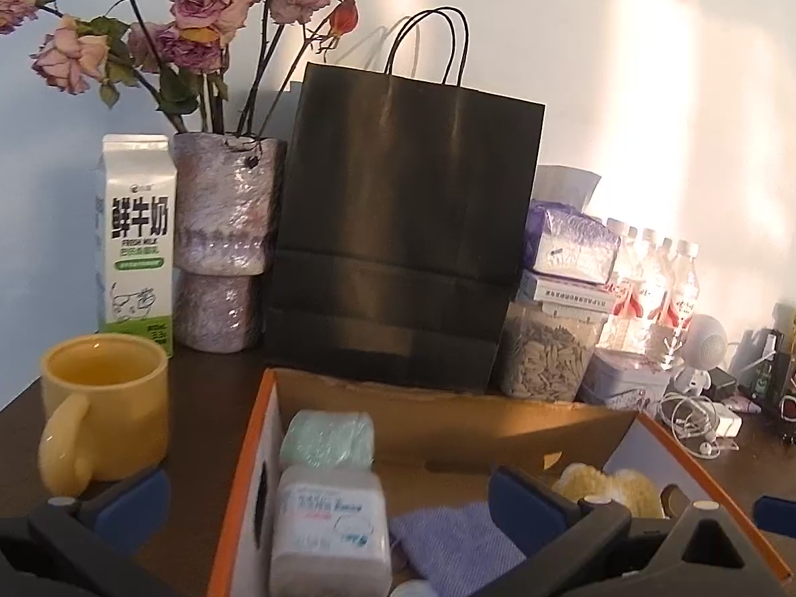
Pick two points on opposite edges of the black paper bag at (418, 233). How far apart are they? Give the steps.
Physical size ≈ 24.9 cm
Endpoints: (281, 211), (521, 250)
Size in the image = √((521 − 281)² + (250 − 211)²) = 243 px
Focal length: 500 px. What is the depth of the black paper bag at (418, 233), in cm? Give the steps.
Depth = focal length × physical size / size in the image = 500 × 24.9 / 243 = 51.2 cm
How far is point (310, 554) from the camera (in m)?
0.24
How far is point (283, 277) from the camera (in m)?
0.52
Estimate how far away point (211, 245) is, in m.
0.49
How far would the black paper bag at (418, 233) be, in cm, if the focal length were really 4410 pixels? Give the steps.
Depth = focal length × physical size / size in the image = 4410 × 24.9 / 243 = 451.9 cm
